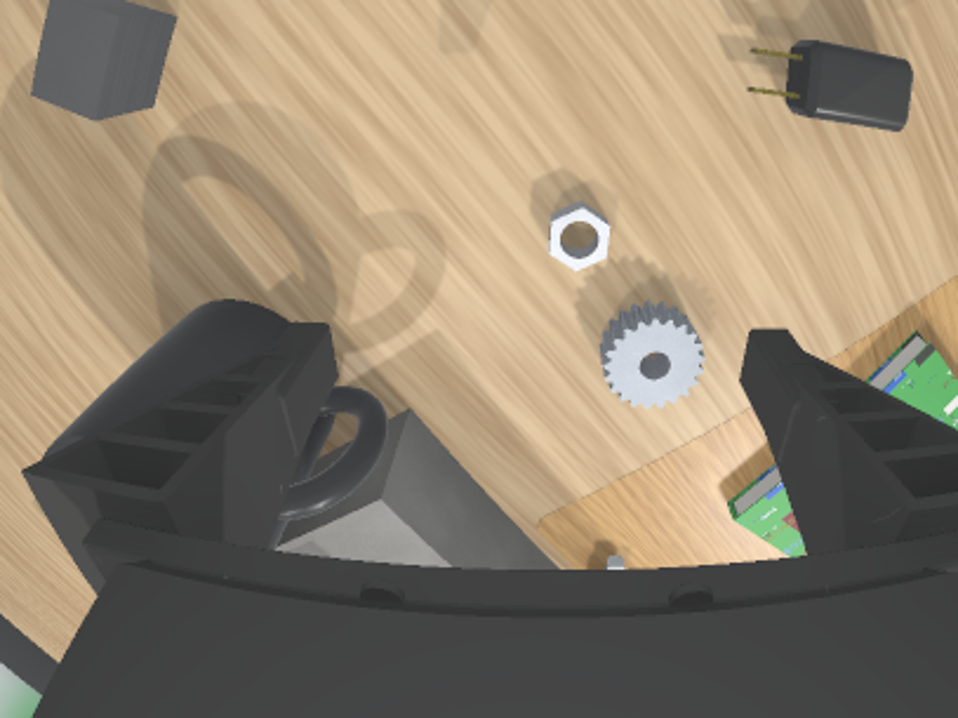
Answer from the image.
> To point directly at the spot at 872,151, which way does the arm need to shift in the wrist camera view, upward or downward?
In the gripper's camera frame, the direction toward the spot at 872,151 is up.
> To point directly at the plug @ 846,85, which way does the arm need to shift in the wrist camera view, upward or downward?
In the gripper's camera frame, the direction toward the plug @ 846,85 is up.
> To point directly at the gear, which way does the arm need to shift in the wrist camera view, upward or downward?
In the gripper's camera frame, the direction toward the gear is down.
> To point directly at the cube, which way does the arm need to shift in the wrist camera view, upward or downward?
In the gripper's camera frame, the direction toward the cube is up.
> To point directly at the spot at 102,196, which way does the arm need to shift in the wrist camera view, upward or downward?
In the gripper's camera frame, the direction toward the spot at 102,196 is up.
> quick check: the nut @ 582,253 left or right of the tool tip
Horizontally, the nut @ 582,253 is offset from the gripper to the right.
> What's the camera's distance to the plug @ 846,85? (Unit: inches)
As far as I can tell, the plug @ 846,85 is 6.2 inches from the camera.
> Left of the end effector or right of it, where's the gear?
Relative to my fingers, the gear is on my right.
